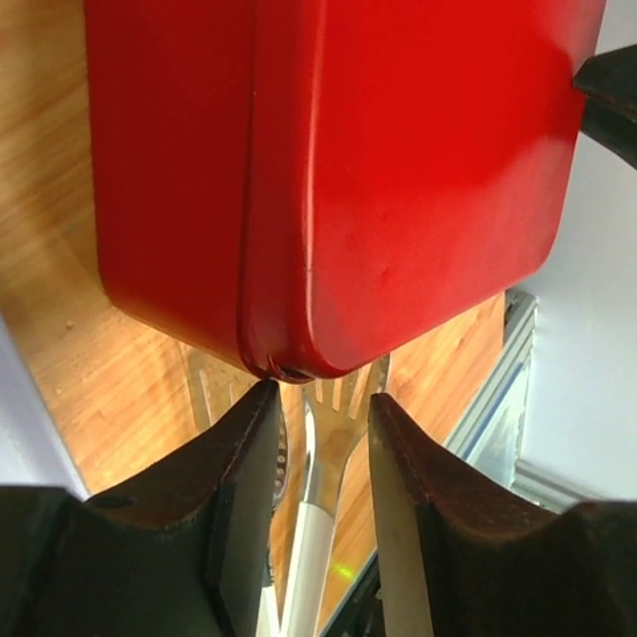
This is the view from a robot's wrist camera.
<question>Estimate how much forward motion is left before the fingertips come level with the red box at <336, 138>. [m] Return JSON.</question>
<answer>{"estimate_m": 0.019}</answer>
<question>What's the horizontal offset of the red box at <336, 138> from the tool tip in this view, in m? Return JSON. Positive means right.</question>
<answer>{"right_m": 0.003}</answer>
